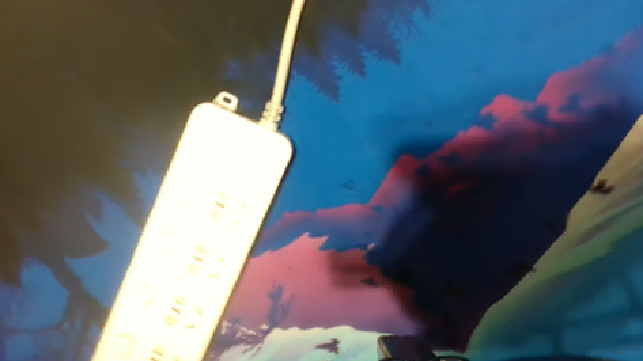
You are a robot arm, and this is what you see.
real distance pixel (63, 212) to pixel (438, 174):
0.274m
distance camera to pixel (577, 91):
0.433m
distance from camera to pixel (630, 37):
0.428m
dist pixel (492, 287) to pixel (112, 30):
0.327m
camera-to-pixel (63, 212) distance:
0.445m
